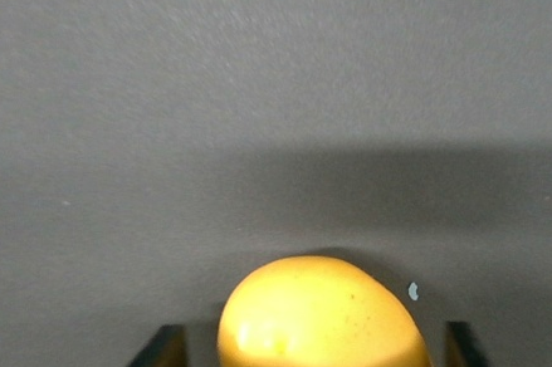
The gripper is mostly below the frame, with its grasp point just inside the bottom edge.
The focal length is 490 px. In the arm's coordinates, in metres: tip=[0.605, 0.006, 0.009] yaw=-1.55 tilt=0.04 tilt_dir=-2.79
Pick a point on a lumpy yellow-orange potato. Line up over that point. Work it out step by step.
Lumpy yellow-orange potato: at (326, 365)
Spot straight below the gripper: (317, 359)
Gap right in the image ≈ 0.005 m
Gap up in the image ≈ 0.017 m
Image right, in the arm's axes = (cos(yaw), sin(yaw)) = (cos(-1.55), sin(-1.55)) = (0.021, -1.000)
Image up, in the arm's axes = (-sin(yaw), cos(yaw)) = (1.000, 0.021)
Move = gap right × image right + gap up × image up = 0.005 × (0.021, -1.000) + 0.017 × (1.000, 0.021) = (0.017, -0.005) m
Goal = tip + move = (0.605, 0.006) + (0.017, -0.005) = (0.622, 0.001) m
Distance to move = √(0.017² + (-0.005)²) = 0.018 m
Lined up before moving (within 0.02 m)? 0.018 < 0.02, so yes
